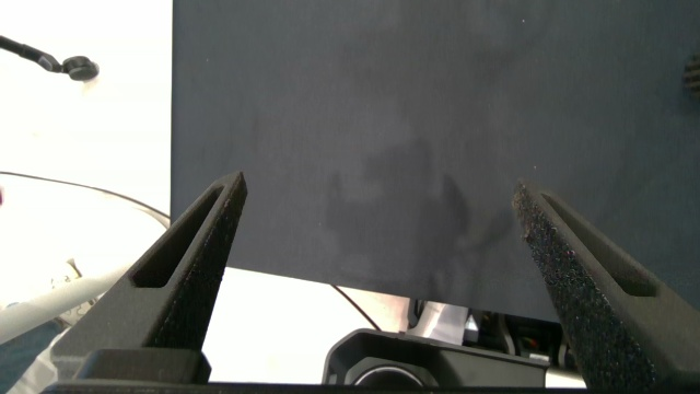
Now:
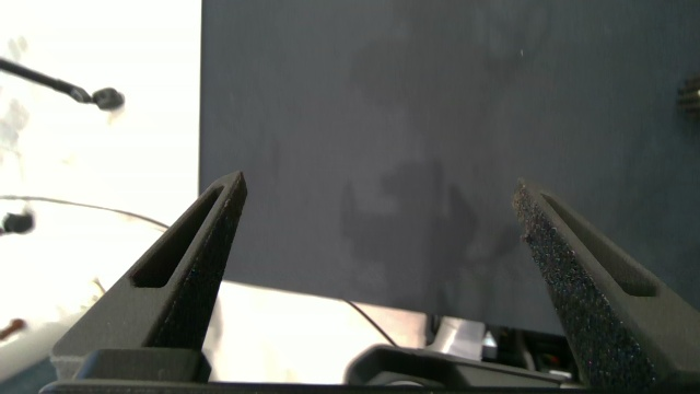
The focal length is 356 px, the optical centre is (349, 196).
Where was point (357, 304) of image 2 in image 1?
[340, 287]
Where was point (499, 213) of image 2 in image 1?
[491, 197]
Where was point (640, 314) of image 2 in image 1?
on the gripper
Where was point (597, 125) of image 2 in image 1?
[598, 104]
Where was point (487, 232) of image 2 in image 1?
[478, 216]
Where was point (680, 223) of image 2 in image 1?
[678, 209]
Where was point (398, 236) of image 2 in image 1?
[385, 219]
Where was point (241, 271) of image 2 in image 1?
hidden
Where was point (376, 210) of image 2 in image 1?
[362, 191]
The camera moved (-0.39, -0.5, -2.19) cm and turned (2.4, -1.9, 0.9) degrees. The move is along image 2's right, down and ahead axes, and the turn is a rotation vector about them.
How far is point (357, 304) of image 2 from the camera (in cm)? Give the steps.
Same point in image 1: (340, 287)
Lens distortion: small
With the camera's turn undone = (340, 287) rotated by (-2.4, 1.9, -0.9) degrees = (353, 303)
Shift in x = 353 - 357 = -4 px, too small to triangulate
Estimated depth ≈ 37.7 cm
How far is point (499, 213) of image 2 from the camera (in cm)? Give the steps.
Same point in image 1: (491, 197)
Lens distortion: small
With the camera's turn undone = (491, 197) rotated by (-2.4, 1.9, -0.9) degrees = (505, 210)
Shift in x = 505 - 499 = 6 px, too small to triangulate
Estimated depth ≈ 33.6 cm
